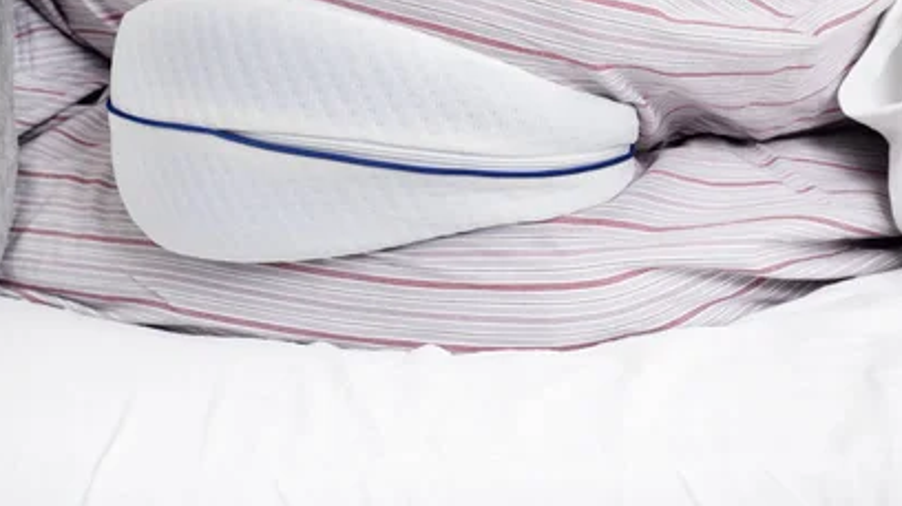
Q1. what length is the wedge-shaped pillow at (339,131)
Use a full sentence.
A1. The longest measurement of the wedge-shaped pillow at (339,131) is around 24.1 cm.

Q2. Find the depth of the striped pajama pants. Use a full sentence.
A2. The striped pajama pants sits 98.9 cm from the camera.

